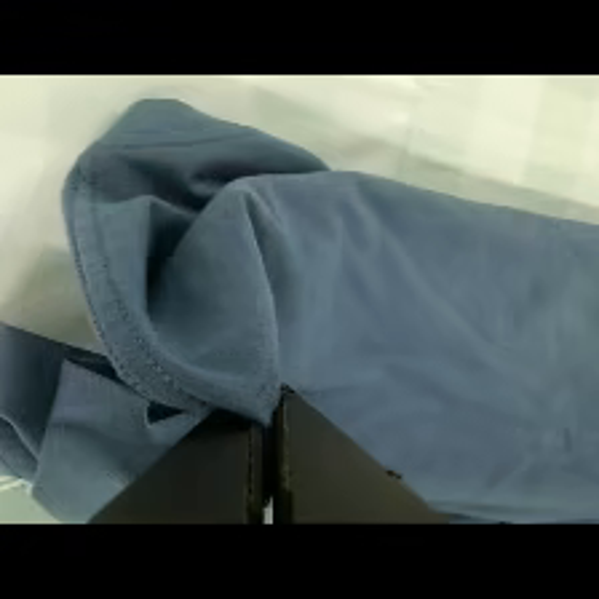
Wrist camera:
**What's the distance to pixel (482, 129) from the camera position (cm)? Answer in a sentence.**
The z-distance from the camera to pixel (482, 129) is 32.5 centimetres.

**Tell me the distance from the viewpoint to pixel (314, 102). [cm] Answer in a sentence.**
Pixel (314, 102) lies at roughly 28.5 centimetres from the camera.

**From the camera, how far is pixel (30, 266) (cm)? Answer in a sentence.**
In this image, the depth of pixel (30, 266) is roughly 24.8 centimetres.

**Which is farther away in this picture, pixel (381, 140) or pixel (70, 167)? Answer in a sentence.**
Between pixel (70, 167) and pixel (381, 140), the one that lies farther from the camera is pixel (381, 140).

**Which has the larger distance to the camera, pixel (415, 132) or pixel (204, 97)? Answer in a sentence.**
Of pixel (415, 132) and pixel (204, 97), the one farther from the camera is pixel (415, 132).

**So how far is pixel (70, 167) from pixel (381, 140) (cm)? Answer in a sentence.**
Measured point to point, pixel (70, 167) and pixel (381, 140) are 14.1 centimetres apart.

